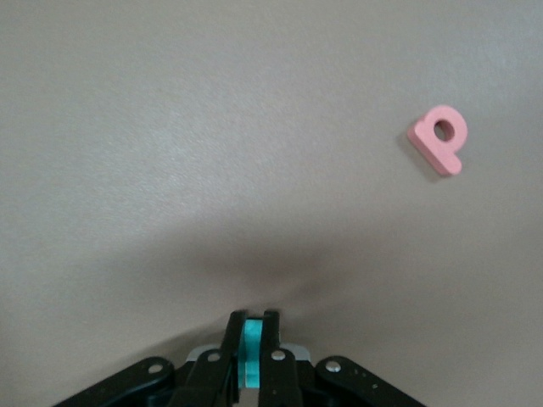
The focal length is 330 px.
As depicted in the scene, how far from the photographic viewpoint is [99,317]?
152mm

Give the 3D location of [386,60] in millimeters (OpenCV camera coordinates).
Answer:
(58, -75, 168)

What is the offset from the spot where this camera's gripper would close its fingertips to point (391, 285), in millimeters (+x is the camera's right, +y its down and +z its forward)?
(70, -22, 3)

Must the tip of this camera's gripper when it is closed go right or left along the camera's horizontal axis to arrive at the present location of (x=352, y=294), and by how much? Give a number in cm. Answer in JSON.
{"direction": "right", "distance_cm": 5.0}

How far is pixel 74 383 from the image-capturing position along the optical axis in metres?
0.151

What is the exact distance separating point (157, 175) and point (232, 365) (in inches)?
3.56

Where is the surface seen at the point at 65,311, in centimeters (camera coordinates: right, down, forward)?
(-9.6, 4.8, 15.1)

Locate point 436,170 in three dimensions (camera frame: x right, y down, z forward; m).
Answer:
(0.084, -0.019, 0.169)

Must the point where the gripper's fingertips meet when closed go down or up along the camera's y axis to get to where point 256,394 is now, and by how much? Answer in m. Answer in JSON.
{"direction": "down", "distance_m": 0.029}

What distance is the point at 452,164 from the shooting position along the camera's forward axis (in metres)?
0.163

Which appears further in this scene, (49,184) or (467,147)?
(467,147)

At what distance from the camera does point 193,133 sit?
158 mm

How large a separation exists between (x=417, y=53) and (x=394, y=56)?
1.3 cm

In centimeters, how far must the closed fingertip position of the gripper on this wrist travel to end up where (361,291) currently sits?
5.8

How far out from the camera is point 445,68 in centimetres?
17.1

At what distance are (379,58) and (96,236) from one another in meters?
0.165

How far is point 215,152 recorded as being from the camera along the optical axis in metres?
0.159

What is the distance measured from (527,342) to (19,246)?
0.260 meters

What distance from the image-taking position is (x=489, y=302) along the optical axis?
173 mm

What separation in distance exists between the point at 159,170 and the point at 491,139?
6.79 inches

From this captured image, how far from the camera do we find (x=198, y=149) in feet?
0.517

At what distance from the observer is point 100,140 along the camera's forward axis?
15.3 cm

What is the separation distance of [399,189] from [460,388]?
11.0cm
